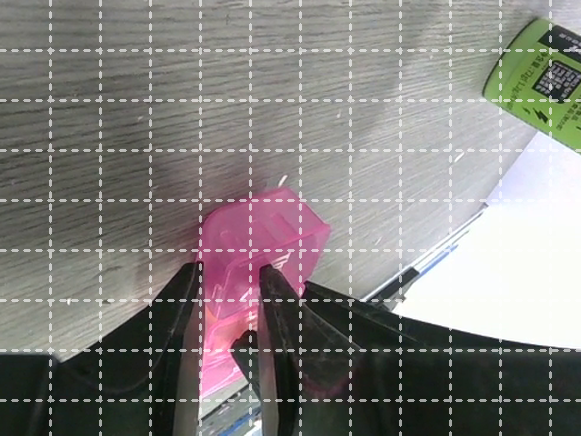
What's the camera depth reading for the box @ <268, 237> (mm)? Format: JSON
{"result_mm": 142}

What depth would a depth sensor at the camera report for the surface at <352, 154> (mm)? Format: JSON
{"result_mm": 209}

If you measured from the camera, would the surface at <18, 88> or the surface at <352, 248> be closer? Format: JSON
{"result": "surface at <18, 88>"}

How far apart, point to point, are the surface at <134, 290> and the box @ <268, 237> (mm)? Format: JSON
{"result_mm": 43}

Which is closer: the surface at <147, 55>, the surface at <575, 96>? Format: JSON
{"result": "surface at <147, 55>"}

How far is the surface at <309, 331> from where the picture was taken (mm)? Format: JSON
{"result_mm": 92}

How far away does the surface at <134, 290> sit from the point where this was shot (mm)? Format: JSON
{"result_mm": 146}

